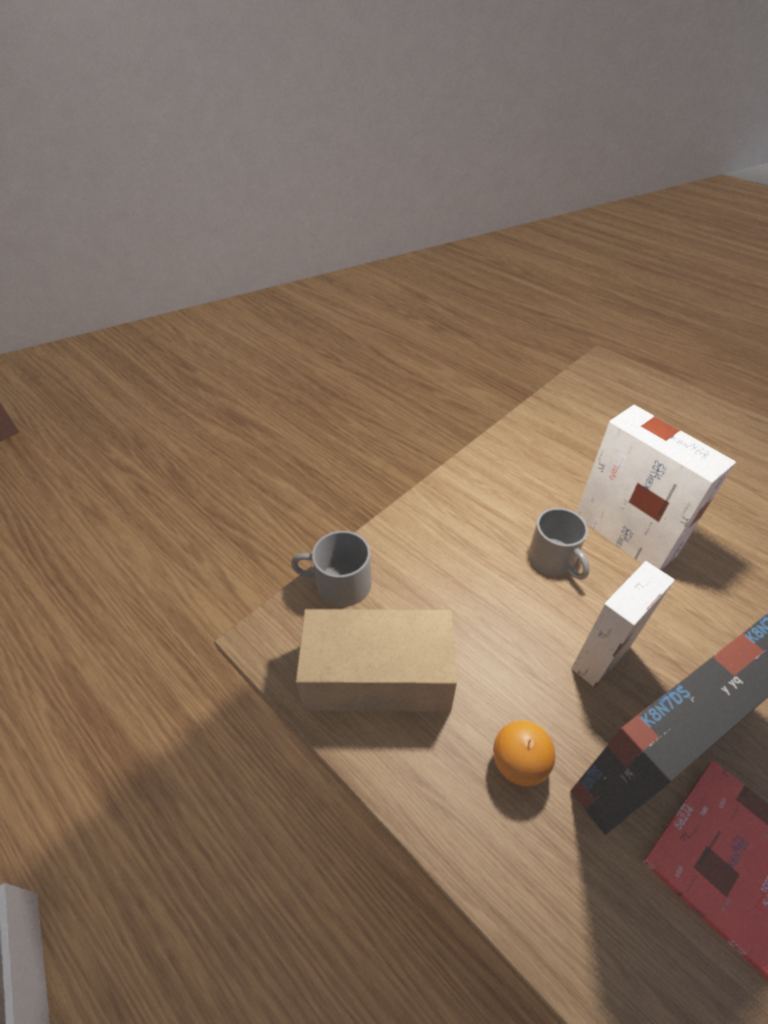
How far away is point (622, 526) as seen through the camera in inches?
35.32

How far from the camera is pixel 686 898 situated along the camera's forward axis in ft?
1.975

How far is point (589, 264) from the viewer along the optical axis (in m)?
3.095

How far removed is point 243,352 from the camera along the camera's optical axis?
2562 mm

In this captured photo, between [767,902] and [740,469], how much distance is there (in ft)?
2.339

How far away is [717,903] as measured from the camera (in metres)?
0.598

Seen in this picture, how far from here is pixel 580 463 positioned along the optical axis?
3.478 feet

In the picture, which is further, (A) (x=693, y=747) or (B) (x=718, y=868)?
(B) (x=718, y=868)

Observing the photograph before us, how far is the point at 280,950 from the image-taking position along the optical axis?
113.4 centimetres

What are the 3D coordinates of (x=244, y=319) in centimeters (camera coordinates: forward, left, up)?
(275.3, 68.3, 94.2)

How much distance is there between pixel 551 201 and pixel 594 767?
12.048ft

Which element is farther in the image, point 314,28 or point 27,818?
point 314,28

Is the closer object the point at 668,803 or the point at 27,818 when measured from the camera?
the point at 668,803

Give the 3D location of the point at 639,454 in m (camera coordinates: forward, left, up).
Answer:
(0.804, -0.365, 0.082)

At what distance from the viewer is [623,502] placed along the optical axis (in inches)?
34.29

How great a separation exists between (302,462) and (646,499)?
56.38 inches

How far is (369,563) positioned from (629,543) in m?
0.423

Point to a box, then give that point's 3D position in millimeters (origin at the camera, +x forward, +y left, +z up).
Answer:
(377, 660), at (704, 8, -186)
